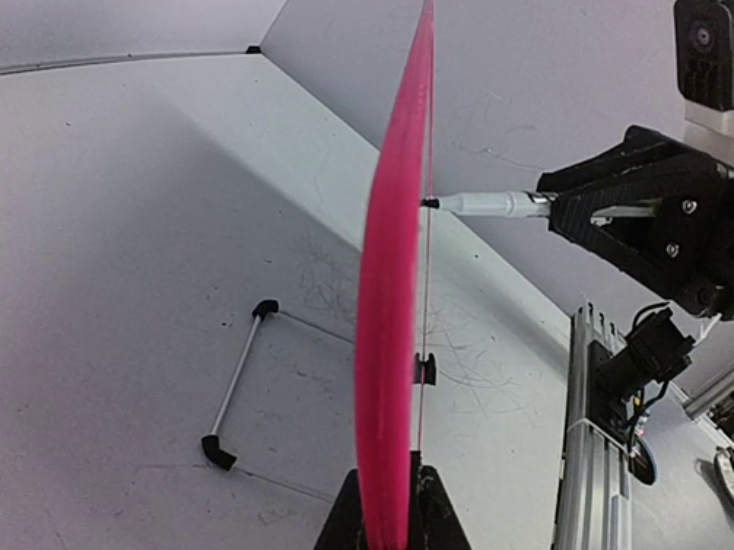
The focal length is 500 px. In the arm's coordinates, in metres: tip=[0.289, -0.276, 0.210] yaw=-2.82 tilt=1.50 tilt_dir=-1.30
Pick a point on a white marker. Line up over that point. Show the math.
White marker: at (514, 204)
Going straight down, the gripper lands: below the image
Gap right in the image ≈ 0.034 m
Gap up in the image ≈ 0.111 m
Image right, in the arm's axes = (cos(yaw), sin(yaw)) = (cos(-2.82), sin(-2.82)) = (-0.949, -0.316)
Image up, in the arm's axes = (-sin(yaw), cos(yaw)) = (0.316, -0.949)
Move = gap right * image right + gap up * image up = 0.034 * (-0.949, -0.316) + 0.111 * (0.316, -0.949) = (0.003, -0.116) m
Target = tip + move = (0.289, -0.276) + (0.003, -0.116) = (0.292, -0.392) m
Distance to move = sqrt(0.003^2 + (-0.116)^2) = 0.116 m
Lined up before moving (within 0.02 m)? 0.116 >= 0.02, so no
